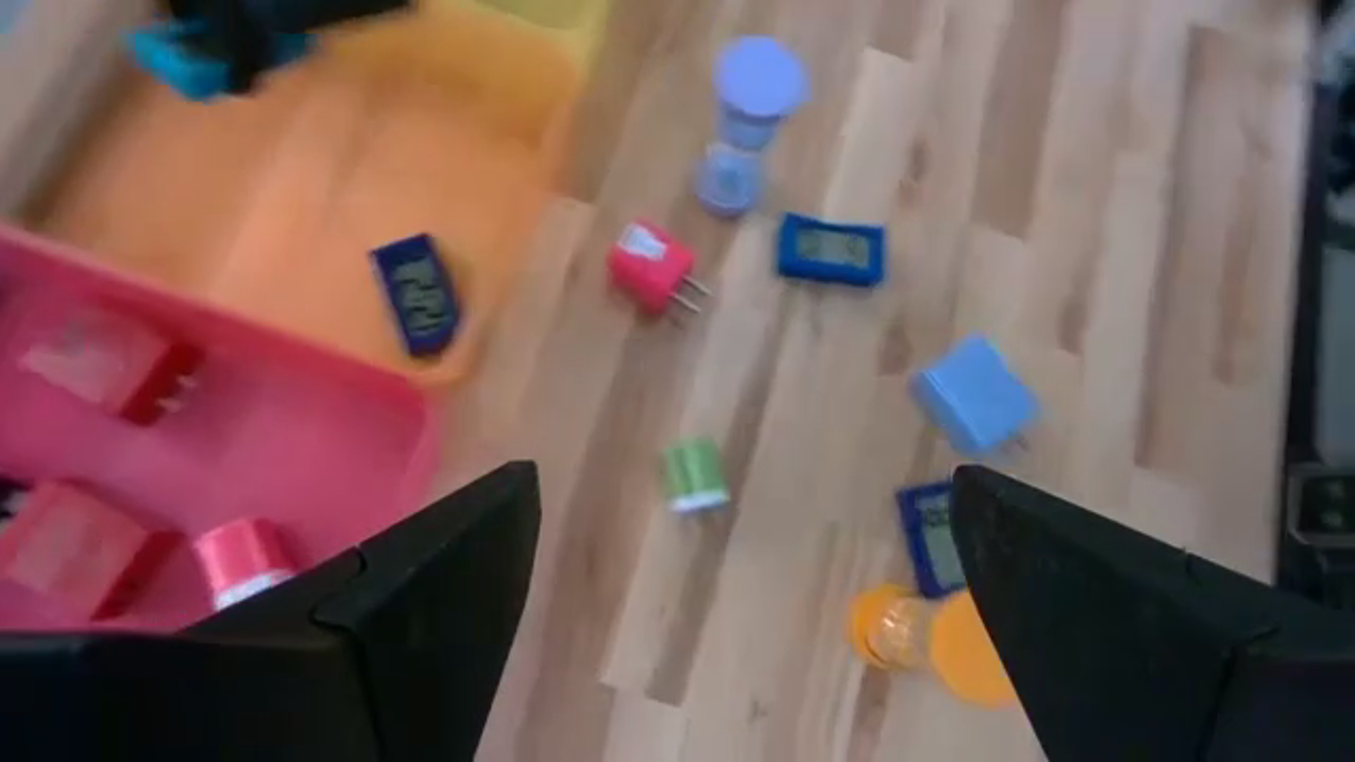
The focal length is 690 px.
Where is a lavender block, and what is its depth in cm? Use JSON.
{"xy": [974, 396], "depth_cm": 37.6}
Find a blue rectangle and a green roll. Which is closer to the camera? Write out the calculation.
Blue rectangle: pixel (833, 250), depth ~ 40.4 cm
Green roll: pixel (693, 475), depth ~ 34.6 cm
Depths: 34.6 < 40.4
Answer: green roll
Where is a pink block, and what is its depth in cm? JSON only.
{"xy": [651, 269], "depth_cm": 36.5}
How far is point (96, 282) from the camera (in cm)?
31.5
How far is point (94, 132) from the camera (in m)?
0.375
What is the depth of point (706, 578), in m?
0.364
